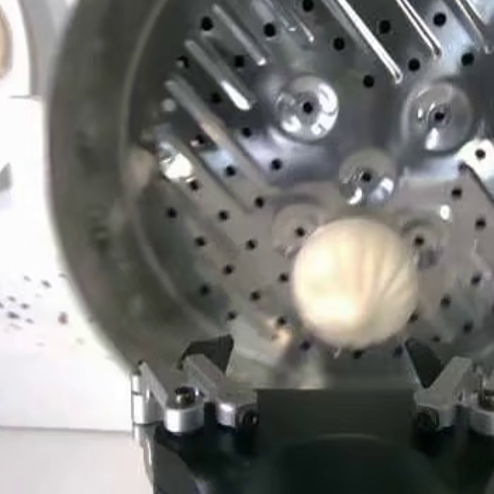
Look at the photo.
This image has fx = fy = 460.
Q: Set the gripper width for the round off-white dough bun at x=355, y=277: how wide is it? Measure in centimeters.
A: 6.9 cm wide.
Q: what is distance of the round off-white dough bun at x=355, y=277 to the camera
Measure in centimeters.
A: Somewhere near 24.5 cm.
